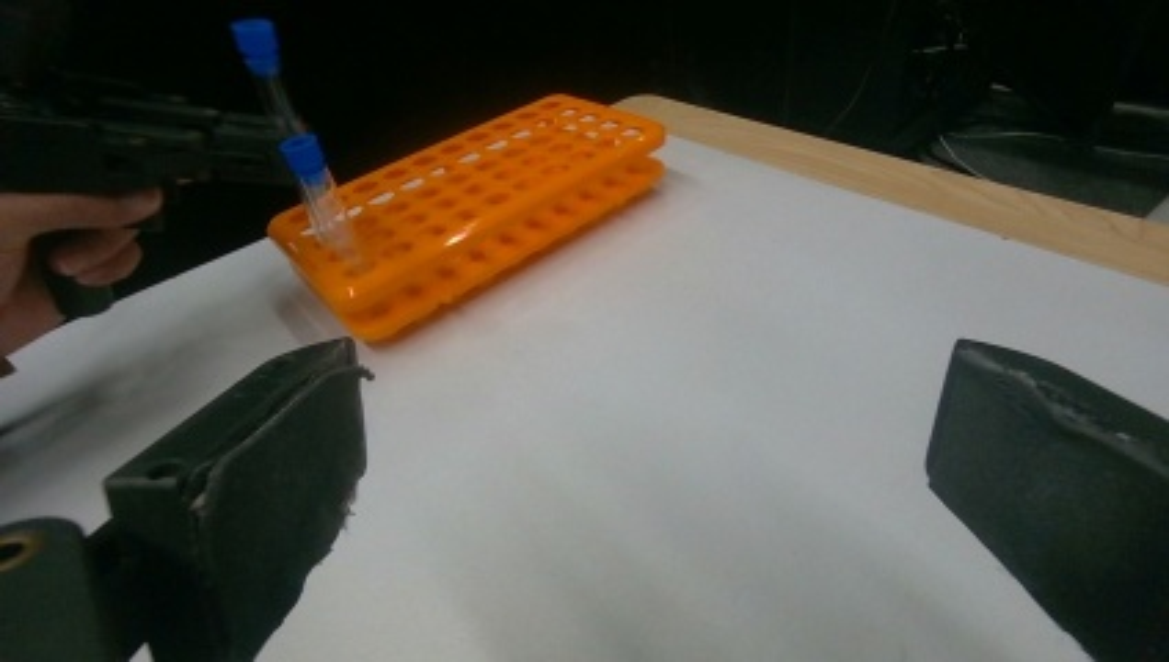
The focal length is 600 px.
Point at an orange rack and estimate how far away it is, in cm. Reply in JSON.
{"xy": [470, 208], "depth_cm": 35.4}
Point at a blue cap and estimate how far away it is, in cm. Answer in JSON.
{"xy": [255, 31], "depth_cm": 24.4}
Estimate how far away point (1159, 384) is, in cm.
25.0
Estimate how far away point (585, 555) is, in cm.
22.9
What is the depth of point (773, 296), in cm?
32.8
